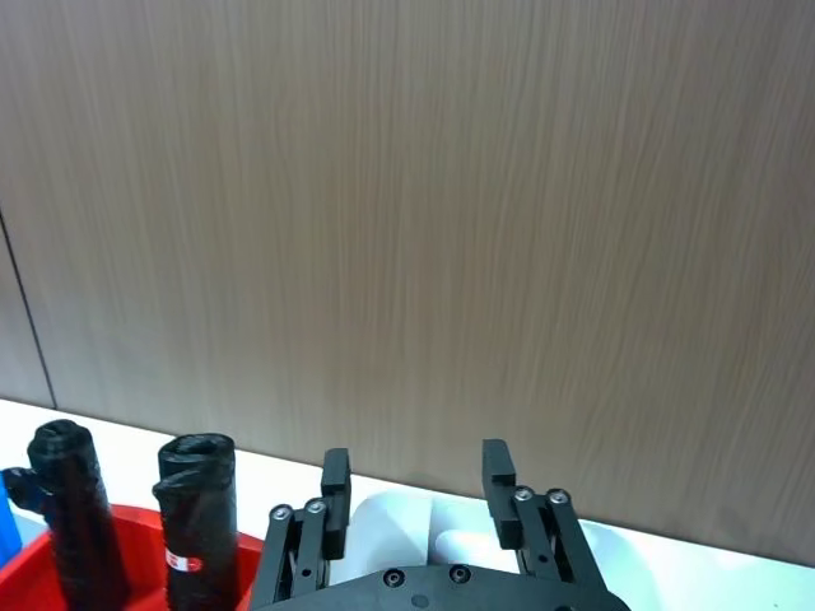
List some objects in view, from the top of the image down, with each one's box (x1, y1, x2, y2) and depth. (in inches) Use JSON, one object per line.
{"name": "black plastic bag roll", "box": [3, 420, 129, 611], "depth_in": 13.0}
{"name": "black plastic bag roll", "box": [153, 434, 239, 611], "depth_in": 12.1}
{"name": "red plastic bin", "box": [0, 505, 262, 611], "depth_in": 13.8}

